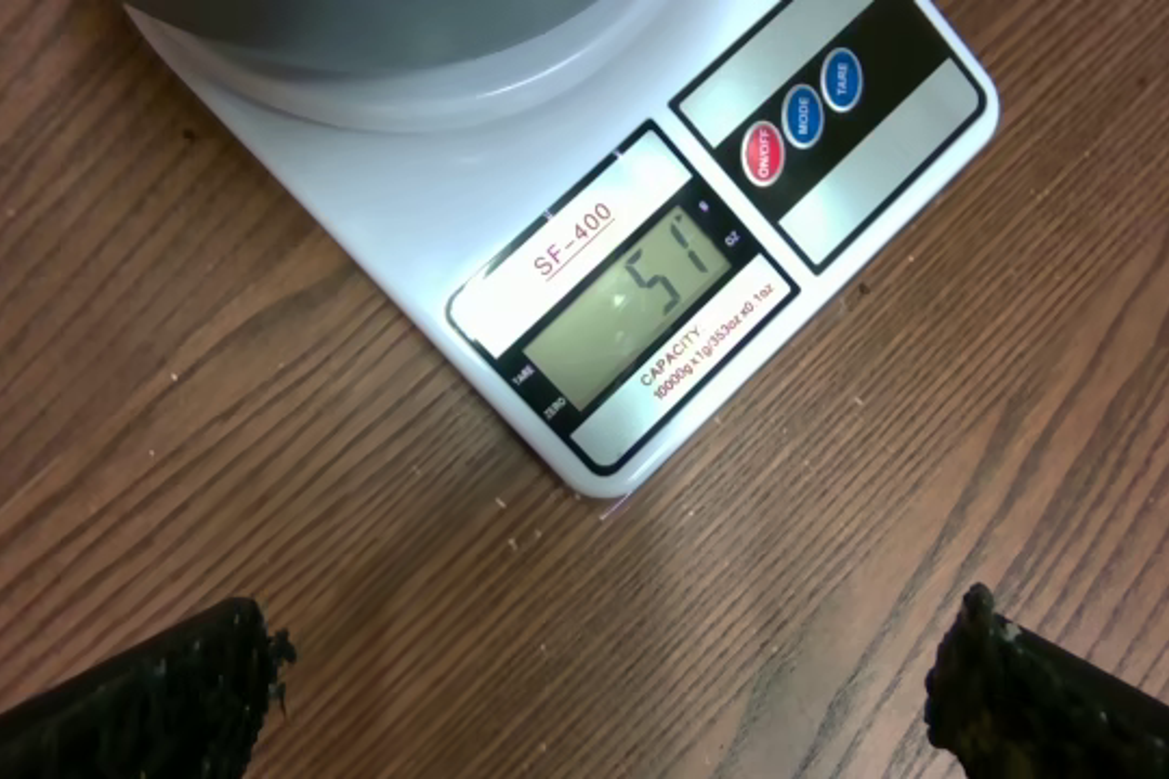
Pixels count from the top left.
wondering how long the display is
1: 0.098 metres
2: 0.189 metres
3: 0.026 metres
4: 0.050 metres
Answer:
4
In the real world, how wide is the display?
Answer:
0.020 metres
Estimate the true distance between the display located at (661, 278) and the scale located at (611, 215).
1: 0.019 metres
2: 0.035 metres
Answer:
1
